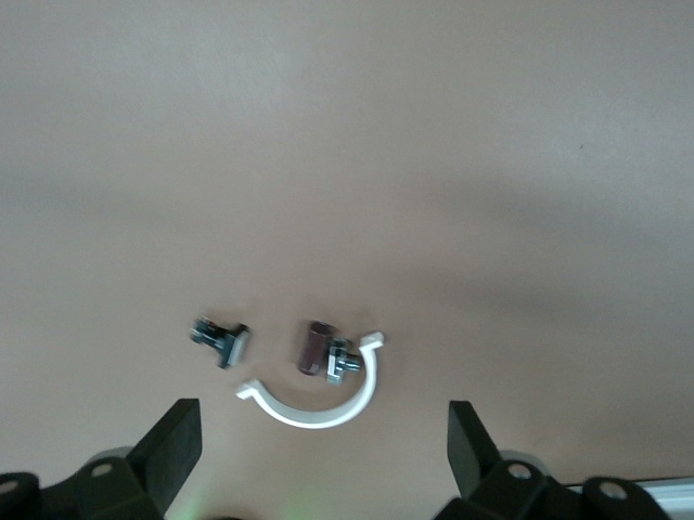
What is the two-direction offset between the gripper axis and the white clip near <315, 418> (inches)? Left by 1.5 in, then down by 6.9 in
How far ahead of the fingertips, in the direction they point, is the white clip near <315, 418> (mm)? About 376 mm
